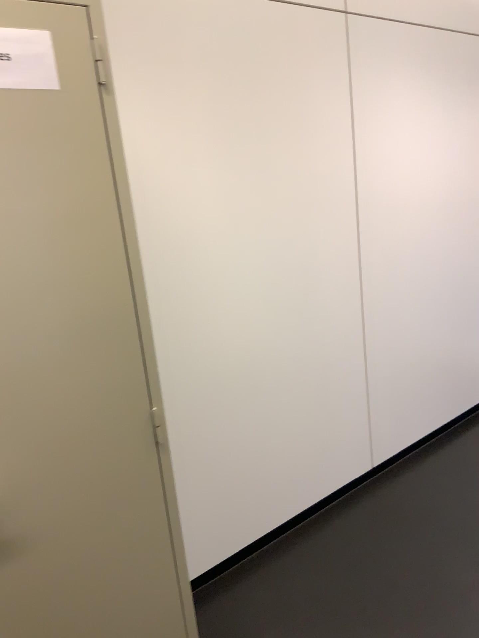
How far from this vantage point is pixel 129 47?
1.61 metres

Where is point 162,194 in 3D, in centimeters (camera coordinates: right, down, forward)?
(-25, -39, 176)

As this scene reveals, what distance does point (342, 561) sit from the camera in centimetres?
210

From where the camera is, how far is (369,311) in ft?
8.30

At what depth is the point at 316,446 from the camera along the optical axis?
2400 millimetres

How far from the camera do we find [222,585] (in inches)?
80.6

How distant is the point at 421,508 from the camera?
7.82ft

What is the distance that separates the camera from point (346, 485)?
2.55 meters

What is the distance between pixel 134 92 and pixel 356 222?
1.17 meters

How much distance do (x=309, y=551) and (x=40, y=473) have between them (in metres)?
1.45

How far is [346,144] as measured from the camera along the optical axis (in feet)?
7.56

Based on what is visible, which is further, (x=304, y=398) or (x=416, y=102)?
(x=416, y=102)

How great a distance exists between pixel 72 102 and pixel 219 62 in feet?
3.13

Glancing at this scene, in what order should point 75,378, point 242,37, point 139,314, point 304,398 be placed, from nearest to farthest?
point 75,378, point 139,314, point 242,37, point 304,398

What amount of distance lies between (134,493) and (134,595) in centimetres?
26

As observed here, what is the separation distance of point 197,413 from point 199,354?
0.22 meters

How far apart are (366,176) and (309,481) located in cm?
140

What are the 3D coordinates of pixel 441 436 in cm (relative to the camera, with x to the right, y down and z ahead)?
(116, 71, 304)

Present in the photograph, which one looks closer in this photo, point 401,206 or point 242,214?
point 242,214

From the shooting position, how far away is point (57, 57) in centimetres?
102

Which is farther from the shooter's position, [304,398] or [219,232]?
[304,398]

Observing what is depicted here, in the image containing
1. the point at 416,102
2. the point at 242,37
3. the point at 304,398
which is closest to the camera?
the point at 242,37

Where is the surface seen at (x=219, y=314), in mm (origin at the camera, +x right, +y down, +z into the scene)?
(-70, 8, 1976)
